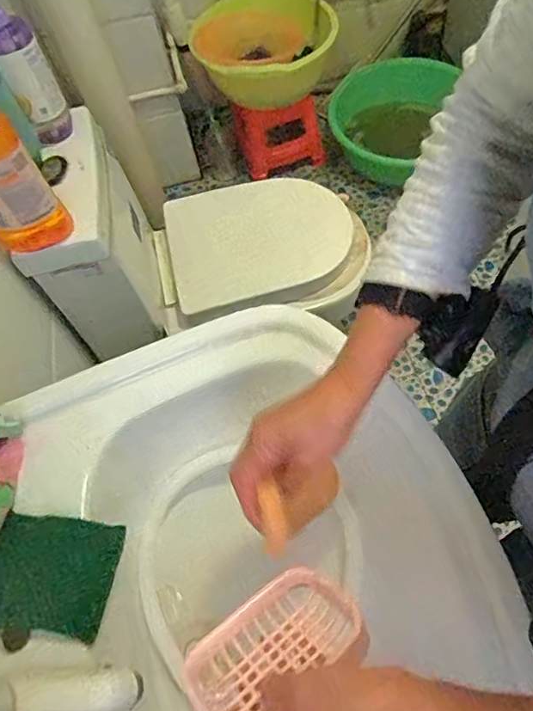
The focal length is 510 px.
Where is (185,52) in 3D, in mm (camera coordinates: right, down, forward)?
(-288, -1087, 1791)

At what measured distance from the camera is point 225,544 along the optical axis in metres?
0.586

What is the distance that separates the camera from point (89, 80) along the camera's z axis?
59.16 inches

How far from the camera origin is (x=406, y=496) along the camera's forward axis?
482 mm

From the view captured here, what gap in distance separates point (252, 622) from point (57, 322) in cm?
67.5

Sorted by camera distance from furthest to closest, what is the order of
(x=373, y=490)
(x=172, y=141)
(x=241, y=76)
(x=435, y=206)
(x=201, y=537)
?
(x=172, y=141), (x=241, y=76), (x=201, y=537), (x=373, y=490), (x=435, y=206)

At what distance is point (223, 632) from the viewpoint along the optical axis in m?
0.400

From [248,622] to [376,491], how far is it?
16.0 centimetres

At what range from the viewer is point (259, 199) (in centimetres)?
121.8

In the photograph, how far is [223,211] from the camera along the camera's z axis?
1.195 m

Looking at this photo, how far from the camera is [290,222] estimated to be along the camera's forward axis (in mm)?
1186

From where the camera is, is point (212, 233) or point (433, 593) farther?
point (212, 233)

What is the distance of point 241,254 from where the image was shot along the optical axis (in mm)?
1135

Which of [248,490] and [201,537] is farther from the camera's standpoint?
[201,537]

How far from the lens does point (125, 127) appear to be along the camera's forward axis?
1705mm

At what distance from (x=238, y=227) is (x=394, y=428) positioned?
2.616 ft

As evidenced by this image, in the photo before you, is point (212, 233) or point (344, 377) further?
point (212, 233)

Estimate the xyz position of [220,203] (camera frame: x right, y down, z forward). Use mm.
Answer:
(-107, -363, 1204)

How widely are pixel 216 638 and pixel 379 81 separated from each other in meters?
1.963

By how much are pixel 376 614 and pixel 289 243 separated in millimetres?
846

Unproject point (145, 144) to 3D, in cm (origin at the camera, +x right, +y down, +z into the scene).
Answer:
(-42.0, -74.2, 178.1)

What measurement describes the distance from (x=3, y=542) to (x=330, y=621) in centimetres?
28.0

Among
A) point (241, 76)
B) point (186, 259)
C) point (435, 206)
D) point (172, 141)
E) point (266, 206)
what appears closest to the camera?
point (435, 206)
